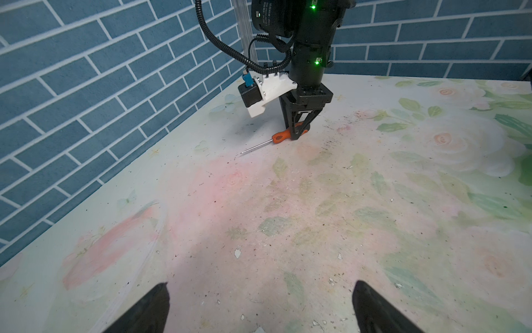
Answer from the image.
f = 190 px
Q: If the jaws kept going straight ahead, would they pass within 0.9 inches of the screwdriver? Write 1 for yes and 0 for no.
A: 0
Q: What is the projected distance from the fingertips to the screwdriver along the approach direction? No need to be exact.
A: 13 inches
